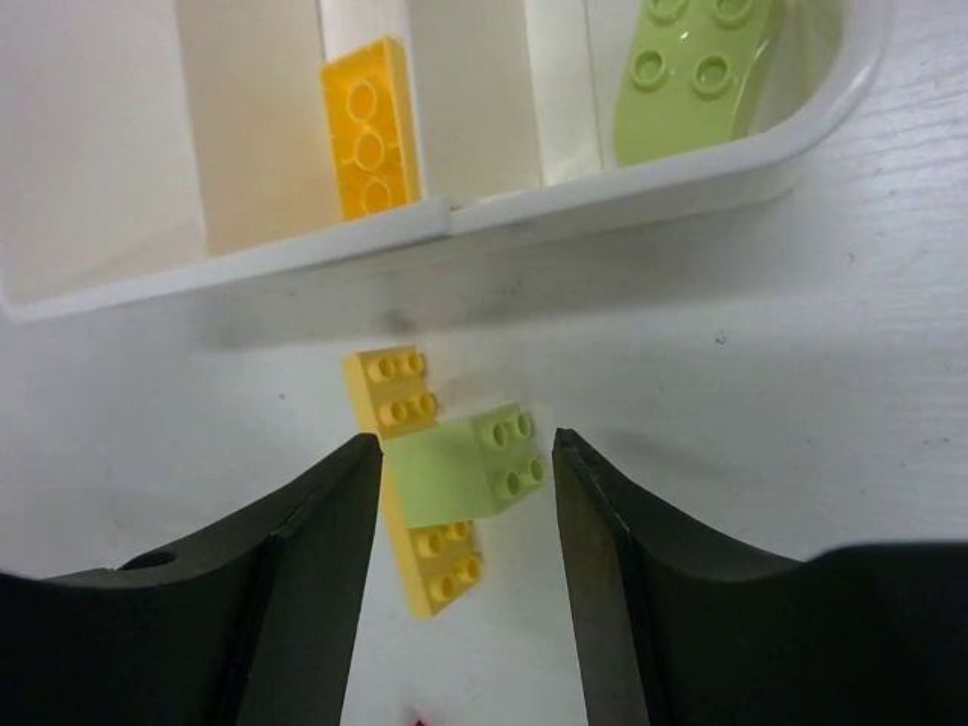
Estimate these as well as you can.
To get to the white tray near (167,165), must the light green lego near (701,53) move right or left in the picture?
left
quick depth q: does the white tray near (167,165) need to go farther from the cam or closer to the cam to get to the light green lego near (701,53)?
closer
